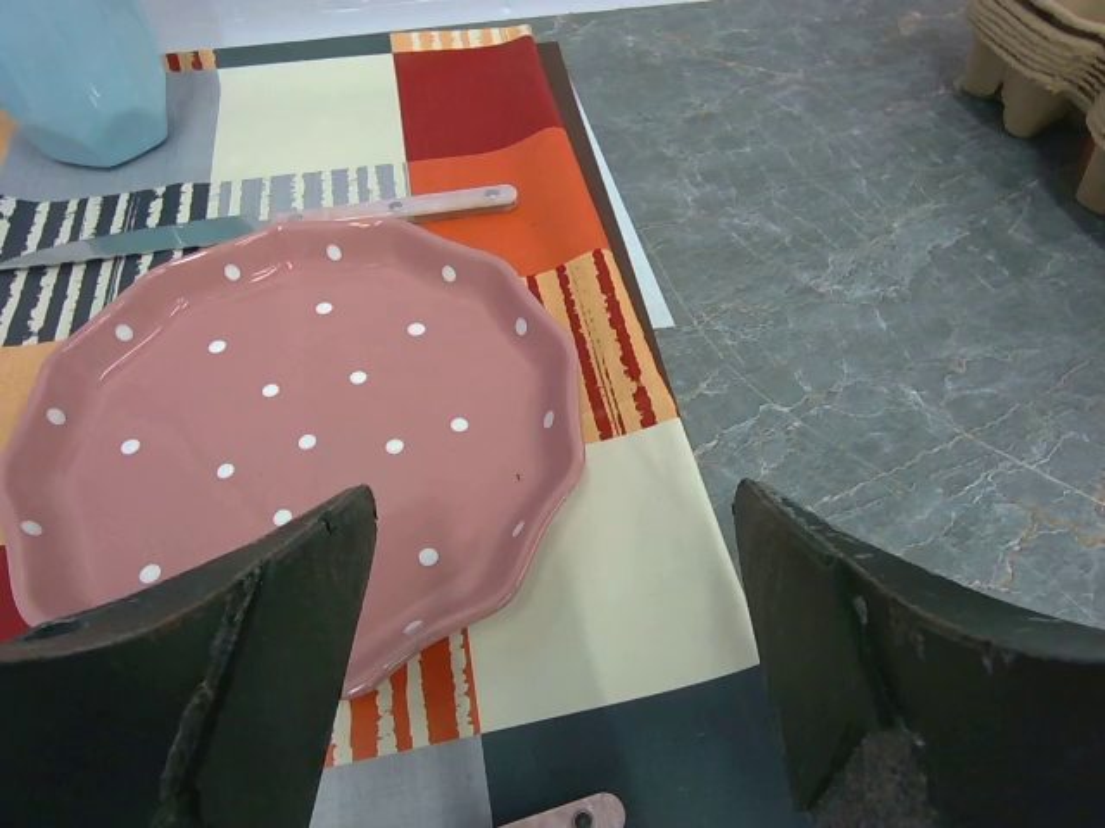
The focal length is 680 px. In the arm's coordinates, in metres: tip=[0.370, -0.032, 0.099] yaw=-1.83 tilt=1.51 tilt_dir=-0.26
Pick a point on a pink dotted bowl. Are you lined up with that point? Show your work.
Pink dotted bowl: pixel (285, 366)
Going straight down, the gripper lands at: (557, 628)
Offset right in the picture ≈ -0.106 m
Offset up in the picture ≈ 0.097 m
Picture right, in the arm's axes = (cos(yaw), sin(yaw)) = (cos(-1.83), sin(-1.83)) = (-0.256, -0.967)
Picture up, in the arm's axes = (-sin(yaw), cos(yaw)) = (0.967, -0.256)
Move = offset right × picture right + offset up × picture up = -0.106 × (-0.256, -0.967) + 0.097 × (0.967, -0.256) = (0.121, 0.078) m
Goal = tip + move = (0.370, -0.032) + (0.121, 0.078) = (0.491, 0.046) m
Length of the move = √(0.121² + 0.078²) = 0.144 m
Lined up (within 0.02 m)? 0.144 ≥ 0.02, so no
